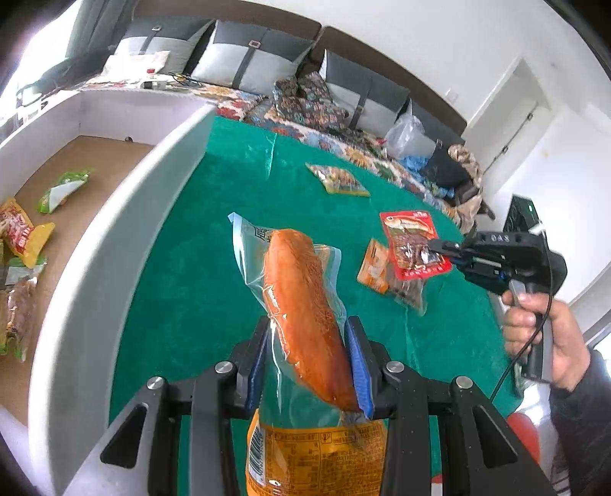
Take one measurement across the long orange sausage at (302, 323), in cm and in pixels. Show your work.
True span ≈ 2.8 cm
Edges: (276, 331), (334, 315)
Span in the image = √((334 - 276)² + (331 - 315)²) = 60 px
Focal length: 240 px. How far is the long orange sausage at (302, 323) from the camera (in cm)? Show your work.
Distance = focal length × true span / span in the image = 240 × 2.8 / 60 = 11.2 cm
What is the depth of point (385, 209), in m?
0.53
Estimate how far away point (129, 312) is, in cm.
16.9
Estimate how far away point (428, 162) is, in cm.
128.1
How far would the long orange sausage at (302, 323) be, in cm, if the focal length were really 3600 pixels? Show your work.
Distance = focal length × true span / span in the image = 3600 × 2.8 / 60 = 168.0 cm
